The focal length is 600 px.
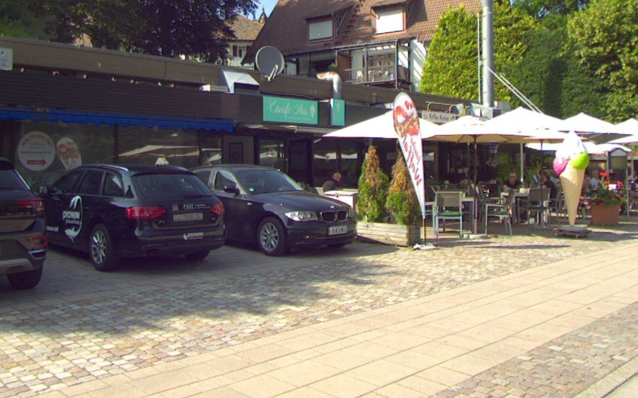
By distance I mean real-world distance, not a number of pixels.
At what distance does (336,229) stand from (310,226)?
1.58 ft

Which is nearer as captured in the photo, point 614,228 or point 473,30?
point 614,228

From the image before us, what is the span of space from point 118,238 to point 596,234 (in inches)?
380

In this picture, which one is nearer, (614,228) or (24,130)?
(24,130)

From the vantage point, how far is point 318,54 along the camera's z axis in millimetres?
43994

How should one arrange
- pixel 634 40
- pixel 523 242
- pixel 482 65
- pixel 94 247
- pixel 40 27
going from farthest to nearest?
pixel 40 27 → pixel 482 65 → pixel 634 40 → pixel 523 242 → pixel 94 247

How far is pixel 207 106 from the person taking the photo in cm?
1372

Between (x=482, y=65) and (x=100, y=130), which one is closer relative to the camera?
(x=100, y=130)

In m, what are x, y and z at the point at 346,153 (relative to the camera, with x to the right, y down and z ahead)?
(0.92, -1.55, 21.56)

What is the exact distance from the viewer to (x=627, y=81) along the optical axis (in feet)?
96.6

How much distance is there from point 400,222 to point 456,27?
24.5 meters

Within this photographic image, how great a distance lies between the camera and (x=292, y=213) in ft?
31.3

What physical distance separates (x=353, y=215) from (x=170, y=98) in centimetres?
541

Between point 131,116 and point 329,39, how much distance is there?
33544 mm

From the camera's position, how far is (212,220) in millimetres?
8269

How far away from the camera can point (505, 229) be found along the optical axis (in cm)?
1363

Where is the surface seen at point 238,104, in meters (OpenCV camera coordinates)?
(-1.96, -2.22, 14.45)

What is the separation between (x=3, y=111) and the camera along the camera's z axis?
10298 millimetres

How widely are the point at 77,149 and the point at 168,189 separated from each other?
5400mm

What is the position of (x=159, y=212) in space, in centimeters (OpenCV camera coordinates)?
(-208, 18, 772)

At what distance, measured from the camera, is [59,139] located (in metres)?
12.6

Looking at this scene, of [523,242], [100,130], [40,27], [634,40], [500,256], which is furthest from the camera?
[40,27]

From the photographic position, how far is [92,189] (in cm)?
876
